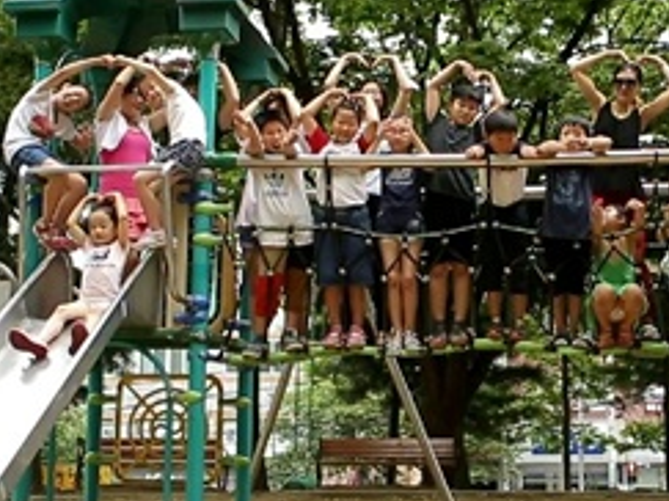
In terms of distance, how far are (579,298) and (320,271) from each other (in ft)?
4.99

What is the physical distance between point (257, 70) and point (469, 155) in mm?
2825

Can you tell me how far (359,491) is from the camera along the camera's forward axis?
1553 cm

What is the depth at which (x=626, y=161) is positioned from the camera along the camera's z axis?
731 centimetres

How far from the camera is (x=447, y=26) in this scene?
16.9m

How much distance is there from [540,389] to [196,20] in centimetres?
1886

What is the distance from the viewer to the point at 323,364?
21.6 m

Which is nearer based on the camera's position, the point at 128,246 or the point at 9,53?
the point at 128,246

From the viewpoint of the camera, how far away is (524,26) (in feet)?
54.7

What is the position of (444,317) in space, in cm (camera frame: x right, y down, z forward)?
(65, 40, 777)

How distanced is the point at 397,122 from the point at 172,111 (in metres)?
1.33

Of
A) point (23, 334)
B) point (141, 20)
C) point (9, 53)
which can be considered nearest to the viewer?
point (23, 334)

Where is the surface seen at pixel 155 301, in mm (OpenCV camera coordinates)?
(-1022, 294, 7759)

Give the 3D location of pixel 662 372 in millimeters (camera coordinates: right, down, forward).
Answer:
(5057, 1895, 20102)

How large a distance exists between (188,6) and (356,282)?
2.00 m

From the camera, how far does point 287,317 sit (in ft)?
26.6

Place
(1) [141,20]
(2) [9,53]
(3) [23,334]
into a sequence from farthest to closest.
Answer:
1. (2) [9,53]
2. (1) [141,20]
3. (3) [23,334]

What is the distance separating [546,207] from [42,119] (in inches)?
120

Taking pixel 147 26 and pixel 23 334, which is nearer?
pixel 23 334

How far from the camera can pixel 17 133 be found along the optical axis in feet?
26.5

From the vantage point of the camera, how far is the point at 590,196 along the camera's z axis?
752 centimetres

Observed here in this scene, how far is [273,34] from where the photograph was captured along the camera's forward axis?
54.2ft

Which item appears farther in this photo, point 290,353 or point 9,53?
point 9,53
